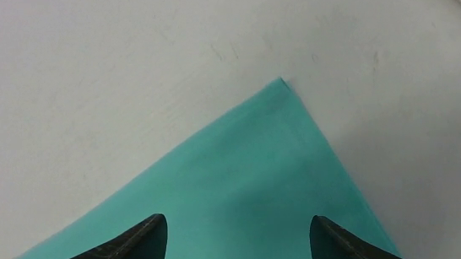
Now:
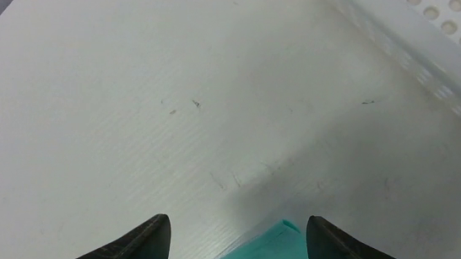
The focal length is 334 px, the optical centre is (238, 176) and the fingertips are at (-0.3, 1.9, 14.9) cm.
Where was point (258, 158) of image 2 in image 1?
[258, 30]
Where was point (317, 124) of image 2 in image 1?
[316, 0]
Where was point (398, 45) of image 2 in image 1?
out of view
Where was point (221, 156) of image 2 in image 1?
[223, 29]
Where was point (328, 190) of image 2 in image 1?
[320, 62]
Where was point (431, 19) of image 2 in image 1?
out of view
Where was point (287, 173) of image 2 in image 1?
[284, 45]
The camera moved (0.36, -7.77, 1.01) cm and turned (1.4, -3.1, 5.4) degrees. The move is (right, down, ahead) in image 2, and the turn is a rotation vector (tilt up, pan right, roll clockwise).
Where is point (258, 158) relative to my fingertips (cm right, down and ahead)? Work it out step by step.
Match in image 1: (258, 30)
Lens distortion: small
Without the rotation = (258, 30) rotated by (-1.4, 3.1, -5.4) degrees = (262, 37)
Parallax in y = 37 - 158 = -121 px
Pixels from centre = 37 - 176 = -139 px
Depth = (focal length × move down - pixels from centre × move ahead) / parallax = (334 × (-7.77) - (-139) × 1.01) / (-121) = (-2595.18 - (-140.39)) / (-121) = -2454.79 / (-121) = 20.3 cm
Right of the camera = (x - centre x) × depth / focal length = (258 - 238) × 20.3 / 334 = 1.2 cm
Down from the camera = (y - centre y) × depth / focal length = (158 - 176) × 20.3 / 334 = -1.1 cm
Offset = (right, down, depth) - fingertips = (1.2, -1.1, 20.3) - (-0.3, 1.9, 14.9) = (1.5, -3.0, 5.4) cm
Between the fingers? no
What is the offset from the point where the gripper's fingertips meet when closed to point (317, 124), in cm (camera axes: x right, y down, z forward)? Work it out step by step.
Match in image 1: (316, 0)
Lens distortion: small
Without the rotation = (316, 0) rotated by (-1.4, 3.1, -5.4) degrees = (318, 1)
Parallax in y = 1 - 124 = -123 px
Pixels from centre = 1 - 176 = -175 px
Depth = (focal length × move down - pixels from centre × move ahead) / parallax = (334 × (-7.77) - (-175) × 1.01) / (-123) = (-2595.18 - (-176.75)) / (-123) = -2418.43 / (-123) = 19.7 cm
Right of the camera = (x - centre x) × depth / focal length = (317 - 238) × 19.7 / 334 = 4.7 cm
Down from the camera = (y - centre y) × depth / focal length = (124 - 176) × 19.7 / 334 = -3.1 cm
Offset = (right, down, depth) - fingertips = (4.7, -3.1, 19.7) - (-0.3, 1.9, 14.9) = (5.0, -5.0, 4.8) cm
Between the fingers? no
